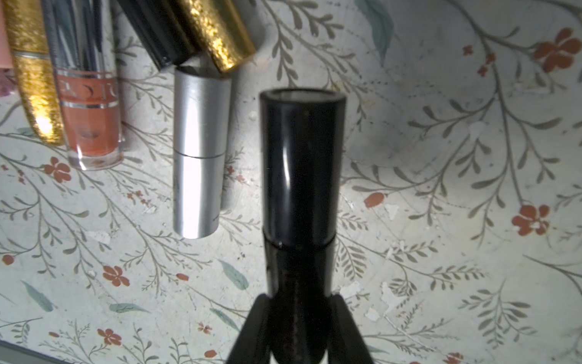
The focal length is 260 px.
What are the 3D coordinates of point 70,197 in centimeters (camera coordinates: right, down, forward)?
(-13.0, 0.8, 16.0)

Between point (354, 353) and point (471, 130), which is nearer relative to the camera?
point (354, 353)

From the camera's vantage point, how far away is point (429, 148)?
0.390ft

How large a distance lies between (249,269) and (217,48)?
11.9 centimetres

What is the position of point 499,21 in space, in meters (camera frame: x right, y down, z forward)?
(0.083, -0.059, 0.094)

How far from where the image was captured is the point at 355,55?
0.11 m

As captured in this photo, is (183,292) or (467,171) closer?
(467,171)

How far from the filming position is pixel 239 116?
126 mm

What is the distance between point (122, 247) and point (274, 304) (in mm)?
141

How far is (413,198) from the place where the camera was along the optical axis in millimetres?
131

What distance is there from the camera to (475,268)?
144 mm

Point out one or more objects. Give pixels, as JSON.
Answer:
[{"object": "black lipstick", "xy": [300, 177]}]

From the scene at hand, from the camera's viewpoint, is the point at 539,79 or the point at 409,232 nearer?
the point at 539,79

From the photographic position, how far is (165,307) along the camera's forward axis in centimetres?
19.1

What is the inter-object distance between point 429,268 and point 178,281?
157mm

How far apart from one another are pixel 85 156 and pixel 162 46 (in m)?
0.06

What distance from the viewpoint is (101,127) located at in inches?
4.71

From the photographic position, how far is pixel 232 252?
16.2cm
